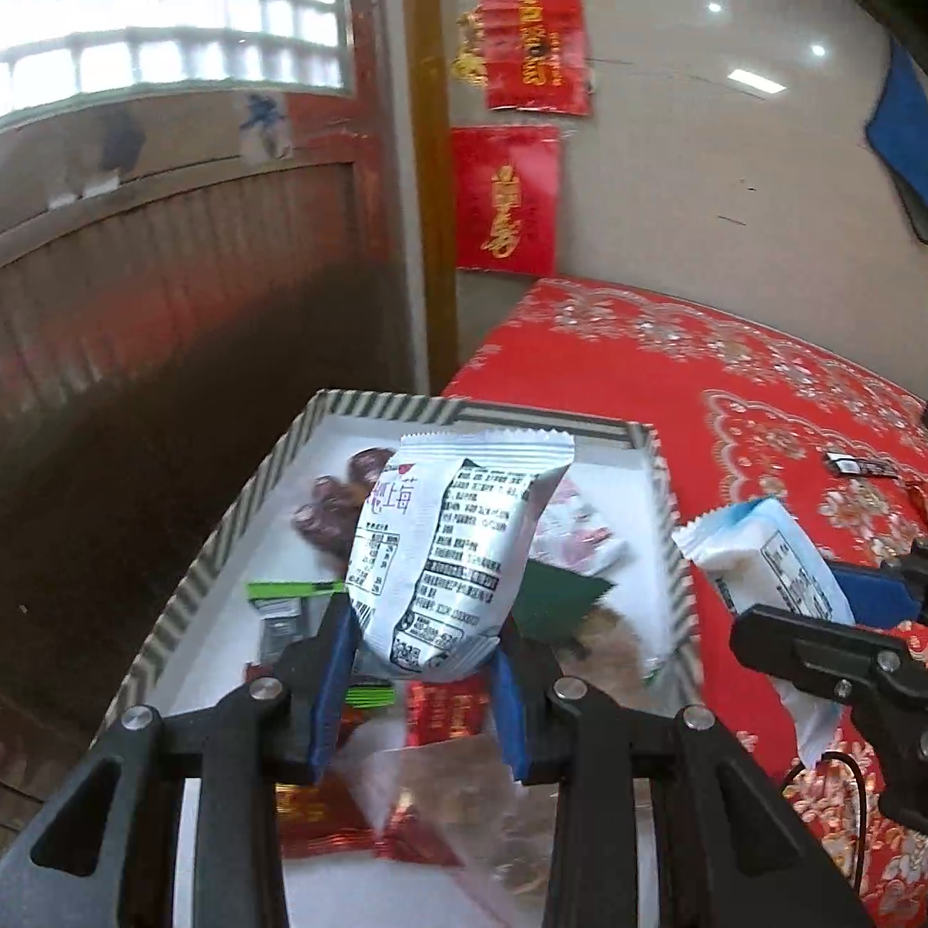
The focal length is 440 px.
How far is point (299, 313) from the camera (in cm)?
45.0
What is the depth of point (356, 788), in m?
0.128
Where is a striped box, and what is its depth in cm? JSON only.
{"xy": [221, 550], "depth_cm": 20.3}
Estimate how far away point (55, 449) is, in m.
0.229
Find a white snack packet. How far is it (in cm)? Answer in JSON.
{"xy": [448, 555], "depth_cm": 9.9}
